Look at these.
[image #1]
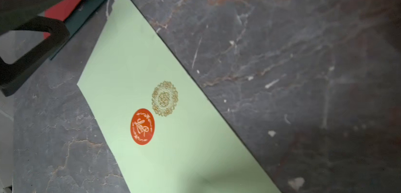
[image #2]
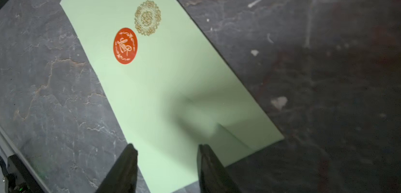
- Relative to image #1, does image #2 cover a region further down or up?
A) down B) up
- A
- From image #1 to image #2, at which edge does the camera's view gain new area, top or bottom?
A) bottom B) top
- A
